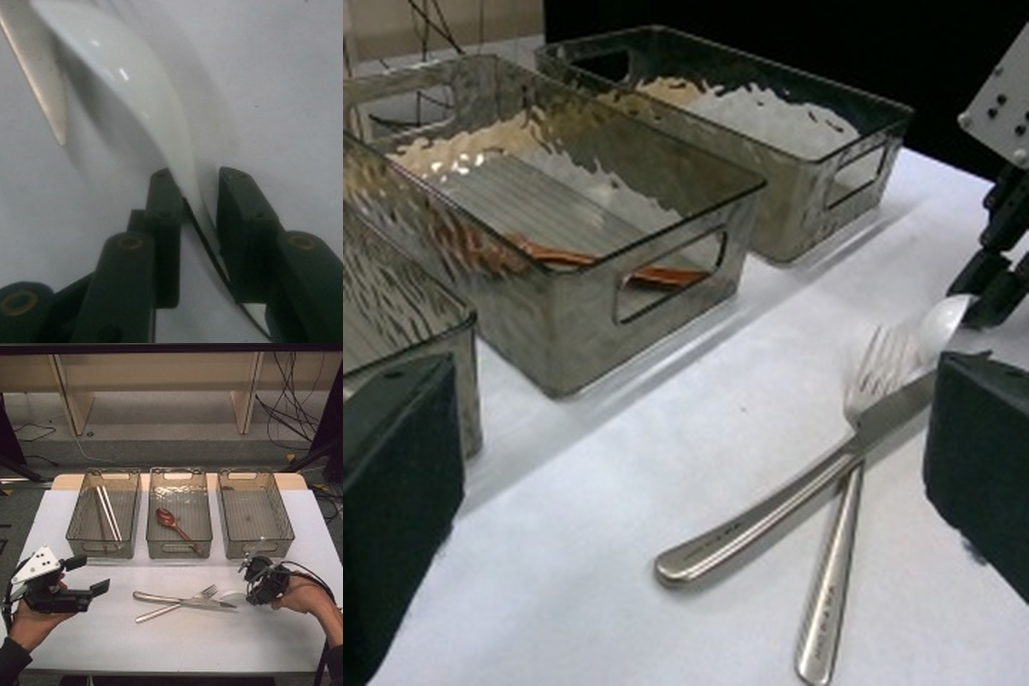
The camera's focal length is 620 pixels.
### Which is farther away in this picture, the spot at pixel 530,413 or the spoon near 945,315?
the spoon near 945,315

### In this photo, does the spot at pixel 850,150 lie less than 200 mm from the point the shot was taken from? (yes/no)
no

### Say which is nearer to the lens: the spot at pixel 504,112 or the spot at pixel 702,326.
the spot at pixel 702,326

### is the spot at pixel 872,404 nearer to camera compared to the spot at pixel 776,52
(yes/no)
yes

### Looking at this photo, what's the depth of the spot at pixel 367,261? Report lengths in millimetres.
289 mm

